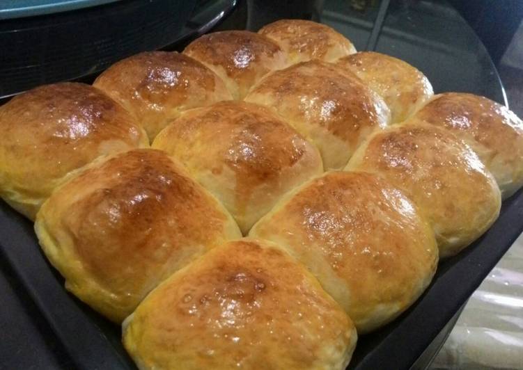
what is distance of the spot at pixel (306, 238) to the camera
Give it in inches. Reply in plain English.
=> Maybe 11.7 inches.
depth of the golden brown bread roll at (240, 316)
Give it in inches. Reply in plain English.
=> Approximately 10.5 inches.
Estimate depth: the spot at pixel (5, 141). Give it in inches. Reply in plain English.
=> It's about 12.4 inches away.
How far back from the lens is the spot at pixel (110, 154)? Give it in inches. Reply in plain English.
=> Roughly 12.5 inches.
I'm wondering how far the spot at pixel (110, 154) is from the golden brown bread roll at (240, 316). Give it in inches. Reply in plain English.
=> Around 3.7 inches, point to point.
